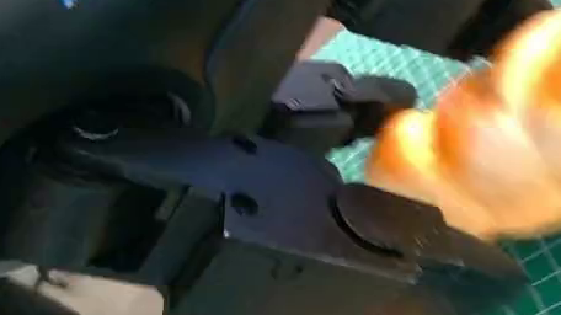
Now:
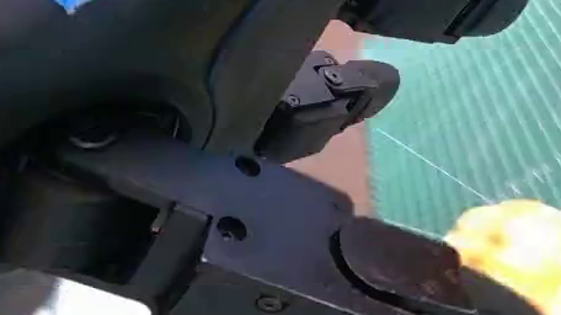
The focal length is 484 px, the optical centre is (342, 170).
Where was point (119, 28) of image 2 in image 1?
on the gripper
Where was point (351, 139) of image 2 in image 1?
hidden
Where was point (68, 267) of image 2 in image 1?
on the gripper
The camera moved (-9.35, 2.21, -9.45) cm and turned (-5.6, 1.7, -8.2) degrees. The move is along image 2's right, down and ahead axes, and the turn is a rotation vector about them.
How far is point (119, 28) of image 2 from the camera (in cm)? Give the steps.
Match in image 1: it moves with the camera, so can't triangulate
Estimated depth: about 5.5 cm
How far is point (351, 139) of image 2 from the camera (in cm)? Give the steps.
Match in image 1: hidden, so can't triangulate
Estimated depth: about 41.2 cm
